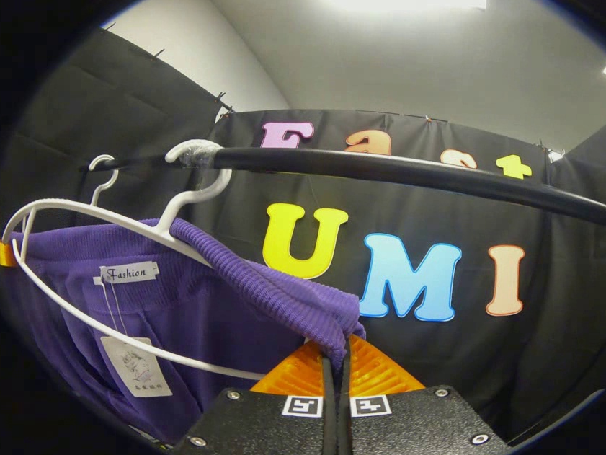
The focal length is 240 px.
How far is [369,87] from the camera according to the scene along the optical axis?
211.4cm

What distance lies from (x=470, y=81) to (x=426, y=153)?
191.7 centimetres

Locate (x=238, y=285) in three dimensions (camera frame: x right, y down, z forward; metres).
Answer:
(-0.034, 0.034, 0.113)

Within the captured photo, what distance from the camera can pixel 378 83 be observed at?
2001 millimetres

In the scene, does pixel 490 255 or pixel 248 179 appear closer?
pixel 490 255

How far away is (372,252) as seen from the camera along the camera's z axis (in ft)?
2.328

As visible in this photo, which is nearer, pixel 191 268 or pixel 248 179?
pixel 191 268

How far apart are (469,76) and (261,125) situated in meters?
2.184

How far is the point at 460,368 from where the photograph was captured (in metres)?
0.477

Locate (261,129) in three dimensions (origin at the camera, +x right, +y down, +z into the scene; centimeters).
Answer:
(-24.0, -60.0, 114.6)

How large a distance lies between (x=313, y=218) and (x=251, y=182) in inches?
14.75

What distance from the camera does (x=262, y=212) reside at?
91.9cm

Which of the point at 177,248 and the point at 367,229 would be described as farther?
the point at 367,229

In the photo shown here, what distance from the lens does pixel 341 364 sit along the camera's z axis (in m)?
0.098

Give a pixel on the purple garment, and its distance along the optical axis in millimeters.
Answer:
(191, 317), 162 millimeters

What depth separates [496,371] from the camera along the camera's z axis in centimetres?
42.7

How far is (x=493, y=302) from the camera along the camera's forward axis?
0.522 metres

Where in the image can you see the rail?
(436,177)

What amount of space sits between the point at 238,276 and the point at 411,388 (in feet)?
0.333
